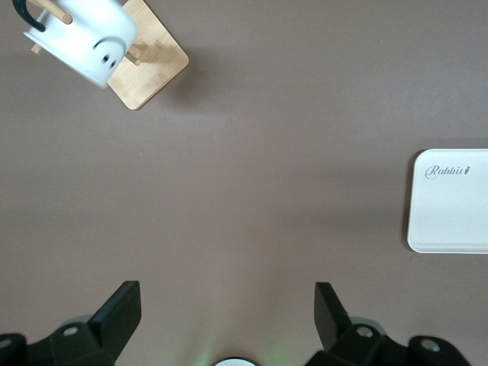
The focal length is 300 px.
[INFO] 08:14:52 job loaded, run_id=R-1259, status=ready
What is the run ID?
The run ID is R-1259.
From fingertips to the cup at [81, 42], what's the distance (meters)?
0.313 m
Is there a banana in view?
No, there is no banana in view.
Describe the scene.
A plain greyish-brown surface fills most of the view, with a white mug hanging on a wooden rack at the top left and a white rounded rectangular object at the right edge. Two black gripper fingers reach in from the bottom corners, and part of a white rounded object shows between them at the bottom edge.
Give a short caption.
Robot gripper above a mostly bare surface
